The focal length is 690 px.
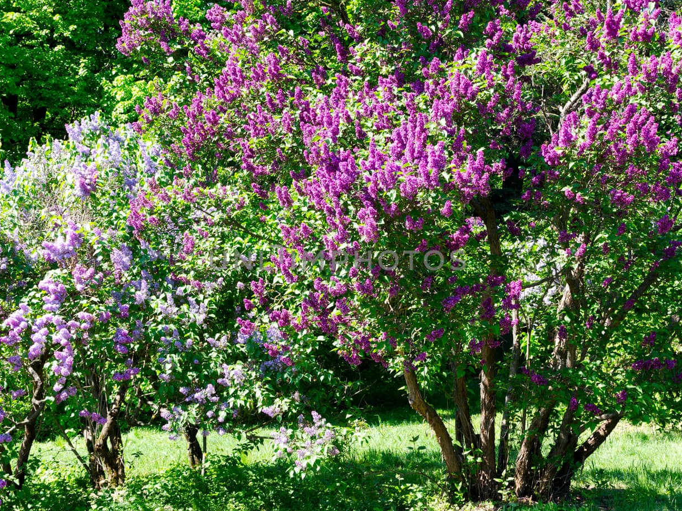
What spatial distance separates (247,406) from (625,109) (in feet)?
12.9

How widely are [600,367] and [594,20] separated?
2992 millimetres

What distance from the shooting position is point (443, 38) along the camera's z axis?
635 centimetres

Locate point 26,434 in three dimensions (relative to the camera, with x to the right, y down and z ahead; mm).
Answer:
(-2982, 1699, 6503)

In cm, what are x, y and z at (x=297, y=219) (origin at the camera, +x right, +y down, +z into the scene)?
(-33, -27, 527)

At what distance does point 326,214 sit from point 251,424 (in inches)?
190

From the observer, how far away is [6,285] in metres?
5.88

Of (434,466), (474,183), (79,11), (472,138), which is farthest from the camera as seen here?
(79,11)

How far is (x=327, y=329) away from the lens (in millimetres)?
5185

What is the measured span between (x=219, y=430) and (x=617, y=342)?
3876mm

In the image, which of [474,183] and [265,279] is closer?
[474,183]

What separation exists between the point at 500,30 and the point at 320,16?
7.44 feet

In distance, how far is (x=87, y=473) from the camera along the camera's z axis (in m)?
7.74

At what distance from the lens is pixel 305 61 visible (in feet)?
23.4

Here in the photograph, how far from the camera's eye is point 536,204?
208 inches

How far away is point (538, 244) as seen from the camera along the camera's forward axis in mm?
5583

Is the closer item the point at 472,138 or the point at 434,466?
the point at 472,138

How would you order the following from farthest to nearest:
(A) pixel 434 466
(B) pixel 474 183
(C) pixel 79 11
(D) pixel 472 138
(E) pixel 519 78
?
(C) pixel 79 11 → (A) pixel 434 466 → (E) pixel 519 78 → (D) pixel 472 138 → (B) pixel 474 183

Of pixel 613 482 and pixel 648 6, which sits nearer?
pixel 648 6

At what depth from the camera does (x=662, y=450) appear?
949 cm

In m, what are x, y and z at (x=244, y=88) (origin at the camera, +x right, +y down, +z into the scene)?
(-0.96, -1.66, 6.84)

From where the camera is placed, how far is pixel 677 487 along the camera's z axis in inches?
272

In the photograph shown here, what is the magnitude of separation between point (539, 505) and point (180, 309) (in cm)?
353
